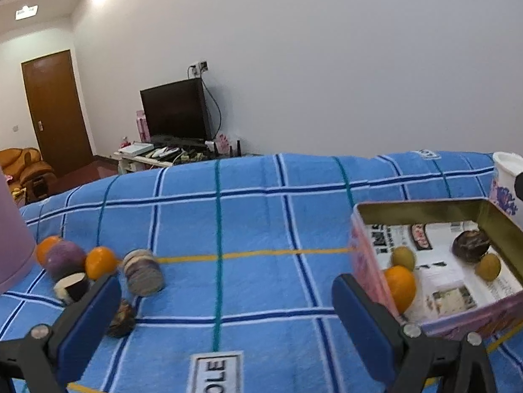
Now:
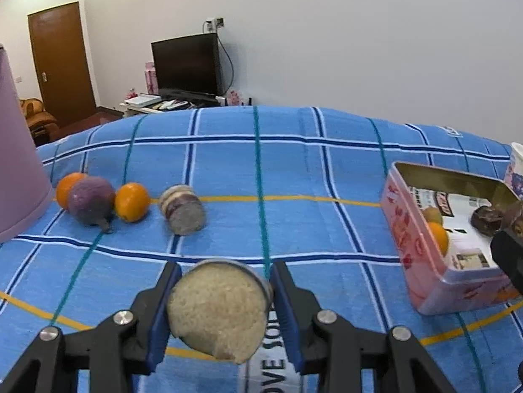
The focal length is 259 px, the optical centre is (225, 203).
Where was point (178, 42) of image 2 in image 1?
[165, 89]
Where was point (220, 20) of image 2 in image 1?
[204, 64]
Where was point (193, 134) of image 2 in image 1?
[157, 195]
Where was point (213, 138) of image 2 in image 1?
[175, 198]
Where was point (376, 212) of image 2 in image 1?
[341, 259]
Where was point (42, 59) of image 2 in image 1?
[37, 108]
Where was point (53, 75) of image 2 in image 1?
[49, 124]
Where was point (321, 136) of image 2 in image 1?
[283, 185]
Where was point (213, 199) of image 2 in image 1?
[174, 260]
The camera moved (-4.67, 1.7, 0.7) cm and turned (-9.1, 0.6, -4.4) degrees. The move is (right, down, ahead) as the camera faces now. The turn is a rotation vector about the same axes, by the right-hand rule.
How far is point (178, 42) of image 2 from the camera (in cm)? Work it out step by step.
Match in image 1: (165, 89)
Lens distortion: too large to triangulate
Depth by eye ≈ 162.4 cm
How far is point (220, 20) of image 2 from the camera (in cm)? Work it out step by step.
Match in image 1: (204, 64)
Lens distortion: too large to triangulate
Depth by eye ≈ 144.1 cm
